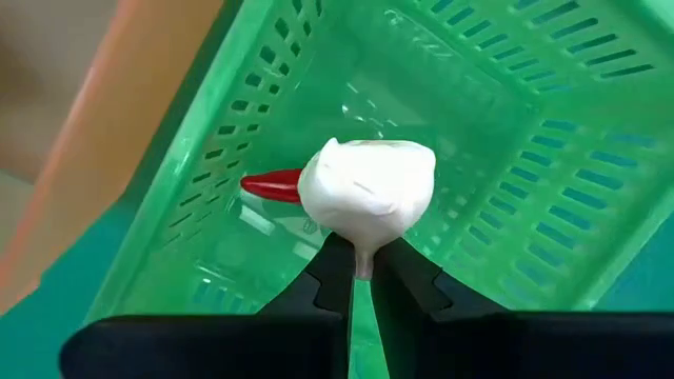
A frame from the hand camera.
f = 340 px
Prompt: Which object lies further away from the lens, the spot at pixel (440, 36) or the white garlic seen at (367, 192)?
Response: The spot at pixel (440, 36).

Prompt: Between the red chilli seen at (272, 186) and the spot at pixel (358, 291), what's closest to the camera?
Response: The red chilli seen at (272, 186).

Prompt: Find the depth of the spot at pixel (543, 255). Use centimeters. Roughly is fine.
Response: 11 cm.

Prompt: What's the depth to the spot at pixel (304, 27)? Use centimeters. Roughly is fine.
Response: 10 cm.

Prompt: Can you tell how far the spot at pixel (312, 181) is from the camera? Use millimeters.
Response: 93 mm.

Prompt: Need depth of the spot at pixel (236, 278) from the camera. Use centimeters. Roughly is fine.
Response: 14 cm.

